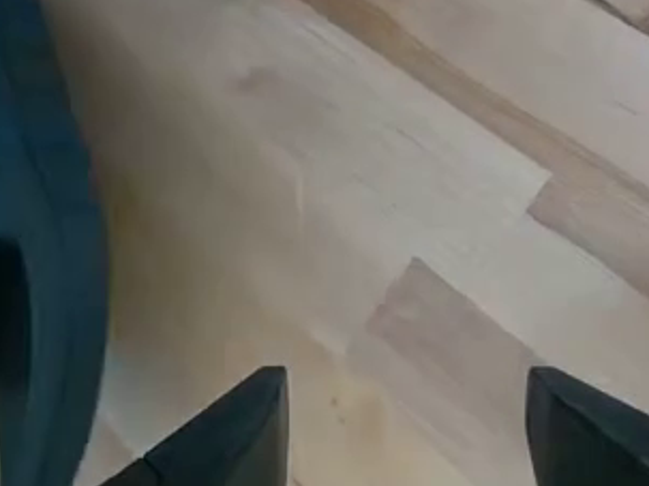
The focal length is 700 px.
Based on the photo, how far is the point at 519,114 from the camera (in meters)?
0.20

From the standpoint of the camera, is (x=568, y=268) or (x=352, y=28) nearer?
(x=568, y=268)

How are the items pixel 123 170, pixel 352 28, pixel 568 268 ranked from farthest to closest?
pixel 123 170, pixel 352 28, pixel 568 268

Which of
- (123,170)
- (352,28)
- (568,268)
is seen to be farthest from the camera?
(123,170)

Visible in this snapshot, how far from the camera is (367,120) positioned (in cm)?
22.9

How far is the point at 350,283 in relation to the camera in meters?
0.23

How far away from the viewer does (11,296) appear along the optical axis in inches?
8.86

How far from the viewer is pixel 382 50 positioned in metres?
0.23

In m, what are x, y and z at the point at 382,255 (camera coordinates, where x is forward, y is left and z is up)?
(0.224, -0.019, -0.004)

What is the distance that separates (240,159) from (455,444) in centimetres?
12.3

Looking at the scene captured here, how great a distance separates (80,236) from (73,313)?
25 mm

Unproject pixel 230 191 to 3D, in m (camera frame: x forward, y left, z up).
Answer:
(0.256, 0.034, 0.018)

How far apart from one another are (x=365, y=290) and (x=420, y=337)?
0.080 feet

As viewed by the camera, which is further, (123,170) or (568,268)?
(123,170)

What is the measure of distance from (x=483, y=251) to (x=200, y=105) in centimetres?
12.1

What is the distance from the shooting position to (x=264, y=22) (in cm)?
25.0

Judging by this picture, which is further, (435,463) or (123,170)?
(123,170)

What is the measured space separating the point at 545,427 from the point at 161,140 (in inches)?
8.24

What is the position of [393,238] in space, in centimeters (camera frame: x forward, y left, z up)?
(22.3, -2.2, 0.1)

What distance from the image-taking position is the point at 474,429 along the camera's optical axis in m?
0.21

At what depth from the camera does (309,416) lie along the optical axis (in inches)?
9.29

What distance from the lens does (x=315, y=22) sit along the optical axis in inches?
9.44

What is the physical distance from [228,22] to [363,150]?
0.244ft
